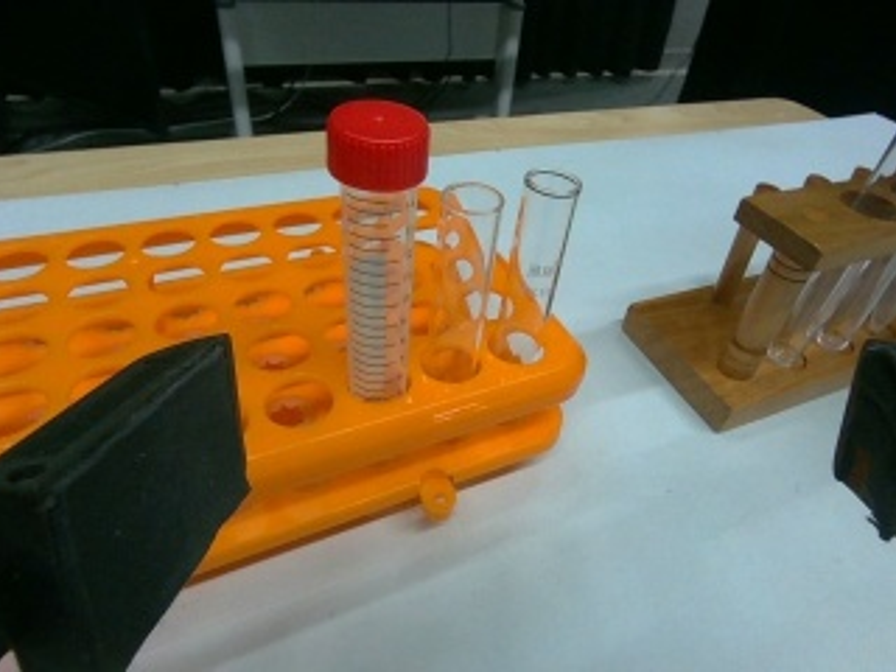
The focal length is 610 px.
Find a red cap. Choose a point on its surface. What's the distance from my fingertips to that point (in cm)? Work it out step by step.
Where the fingertips would meet: at (533, 377), depth ~ 11.4 cm
Red cap: at (376, 133), depth ~ 11.9 cm
Forward = object depth - fingertip depth = 11.9 - 11.4 = 0.5 cm
Right of the fingertips ~ -3.0 cm
Down from the fingertips ~ -4.7 cm
Total distance = sqrt(forward**2 + right**2 + down**2) = sqrt(0.5**2 + (-3.0)**2 + (-4.7)**2) = 5.6 cm
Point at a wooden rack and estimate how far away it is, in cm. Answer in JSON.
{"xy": [701, 329], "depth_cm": 26.3}
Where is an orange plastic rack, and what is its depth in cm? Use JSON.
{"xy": [26, 315], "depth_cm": 17.9}
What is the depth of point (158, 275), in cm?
20.0
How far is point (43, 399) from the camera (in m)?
0.156
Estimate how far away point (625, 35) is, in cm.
236.6
